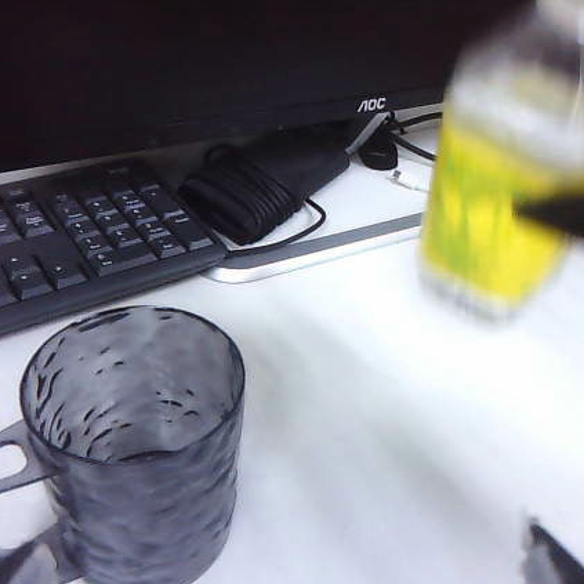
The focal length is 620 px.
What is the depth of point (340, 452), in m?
0.330
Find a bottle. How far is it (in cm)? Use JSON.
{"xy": [551, 101], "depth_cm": 19.9}
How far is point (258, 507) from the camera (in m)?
0.300
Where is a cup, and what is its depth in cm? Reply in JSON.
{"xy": [129, 431], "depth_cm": 29.2}
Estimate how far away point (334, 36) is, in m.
0.401
